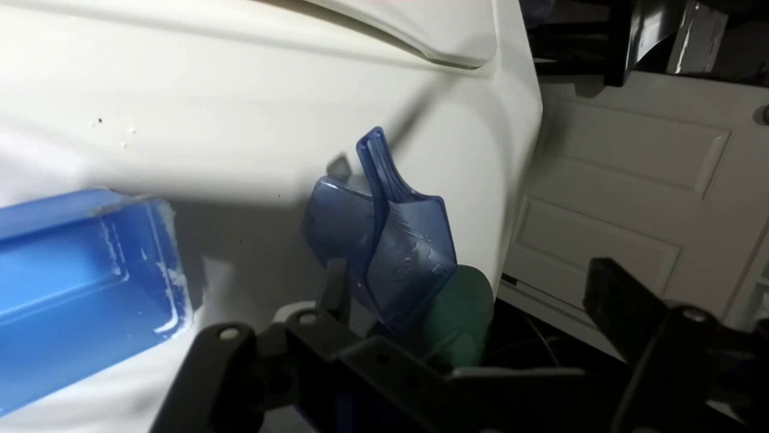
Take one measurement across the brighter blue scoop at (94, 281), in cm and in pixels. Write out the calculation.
Actual span ≈ 7.1 cm
Endpoints: (94, 189), (94, 374)
Span in the image = 374 - 189 = 185 px
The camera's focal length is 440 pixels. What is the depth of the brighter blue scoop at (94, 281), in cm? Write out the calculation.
Depth = focal length × actual span / span in the image = 440 × 7.1 / 185 = 16.9 cm
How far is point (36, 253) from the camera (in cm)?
17.1
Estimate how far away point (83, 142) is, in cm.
17.8
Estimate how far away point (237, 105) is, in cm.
22.0
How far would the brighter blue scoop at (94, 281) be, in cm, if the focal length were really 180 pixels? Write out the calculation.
Depth = focal length × actual span / span in the image = 180 × 7.1 / 185 = 6.9 cm
